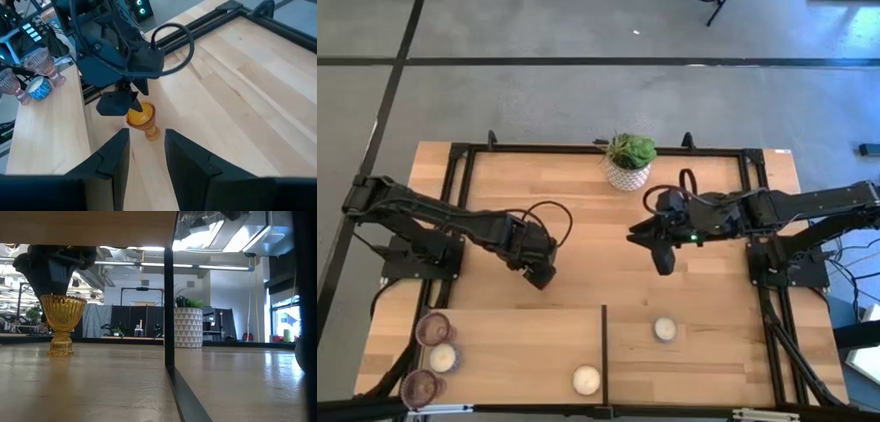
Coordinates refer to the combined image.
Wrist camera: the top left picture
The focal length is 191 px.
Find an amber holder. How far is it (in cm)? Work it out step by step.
Pixel: (141, 117)
Opposite edges: (127, 125), (155, 119)
Size in the image = √((155 − 127)² + (125 − 119)²) = 29 px
Physical size ≈ 5.9 cm
Distance = focal length × physical size / size in the image = 191 × 5.9 / 29 = 38.9 cm
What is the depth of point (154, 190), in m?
0.393
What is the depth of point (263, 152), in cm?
35.6
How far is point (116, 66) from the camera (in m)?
0.252
